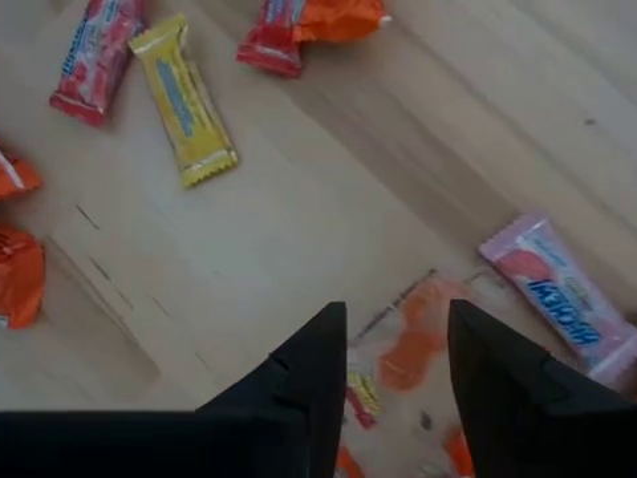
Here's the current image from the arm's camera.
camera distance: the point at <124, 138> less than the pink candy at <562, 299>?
Nope

